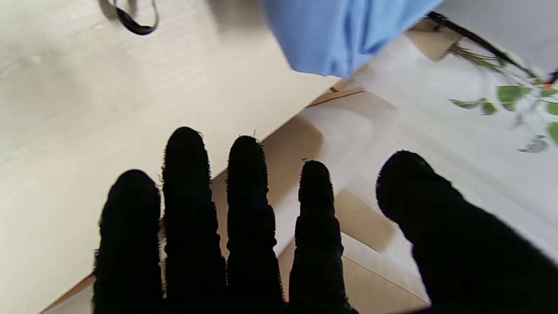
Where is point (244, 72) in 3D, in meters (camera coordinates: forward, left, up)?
(0.254, 0.027, 0.090)

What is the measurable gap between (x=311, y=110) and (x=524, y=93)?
0.61 meters

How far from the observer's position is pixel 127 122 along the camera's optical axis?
0.19 metres

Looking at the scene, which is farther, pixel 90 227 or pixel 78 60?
pixel 90 227

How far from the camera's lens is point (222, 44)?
205 millimetres

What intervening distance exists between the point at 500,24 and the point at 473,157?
51.4cm

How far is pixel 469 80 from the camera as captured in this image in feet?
2.20

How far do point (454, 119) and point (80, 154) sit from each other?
2.501 feet

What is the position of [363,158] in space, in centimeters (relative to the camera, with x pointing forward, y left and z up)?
(51.7, -20.3, -0.4)

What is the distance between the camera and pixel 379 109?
2.009 ft

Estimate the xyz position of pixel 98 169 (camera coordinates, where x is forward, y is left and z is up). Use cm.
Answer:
(19.9, 14.4, -1.1)

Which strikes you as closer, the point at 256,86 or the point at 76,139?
the point at 76,139

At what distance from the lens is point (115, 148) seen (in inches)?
7.77

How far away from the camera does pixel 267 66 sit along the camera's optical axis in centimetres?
27.9

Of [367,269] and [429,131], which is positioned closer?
[367,269]

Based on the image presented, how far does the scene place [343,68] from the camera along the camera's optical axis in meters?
0.19

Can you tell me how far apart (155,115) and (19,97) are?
0.09 m

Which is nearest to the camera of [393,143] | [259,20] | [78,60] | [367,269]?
[78,60]

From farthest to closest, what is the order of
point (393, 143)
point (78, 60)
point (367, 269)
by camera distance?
point (393, 143), point (367, 269), point (78, 60)

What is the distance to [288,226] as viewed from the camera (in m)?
0.42

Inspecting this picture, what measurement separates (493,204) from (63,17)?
0.69m

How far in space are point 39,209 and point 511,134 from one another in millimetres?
887

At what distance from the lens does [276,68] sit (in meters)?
0.30
